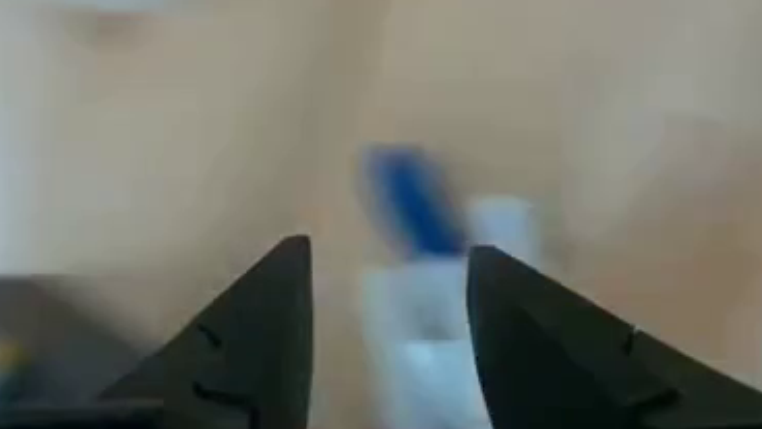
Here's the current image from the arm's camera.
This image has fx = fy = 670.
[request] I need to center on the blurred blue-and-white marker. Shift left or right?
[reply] right
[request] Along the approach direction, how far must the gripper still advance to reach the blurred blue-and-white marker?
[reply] ~10.1 centimetres
